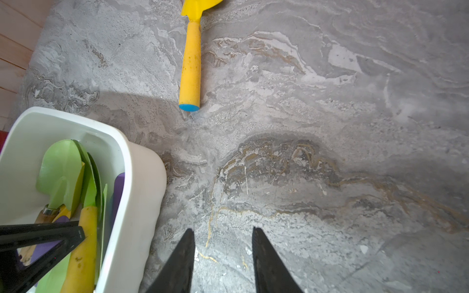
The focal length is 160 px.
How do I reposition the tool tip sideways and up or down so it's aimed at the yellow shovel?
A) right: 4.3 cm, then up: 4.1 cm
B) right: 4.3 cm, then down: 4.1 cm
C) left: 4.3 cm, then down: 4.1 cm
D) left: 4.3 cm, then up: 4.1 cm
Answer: D) left: 4.3 cm, then up: 4.1 cm
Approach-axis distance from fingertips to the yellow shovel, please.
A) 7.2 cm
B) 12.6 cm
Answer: B) 12.6 cm
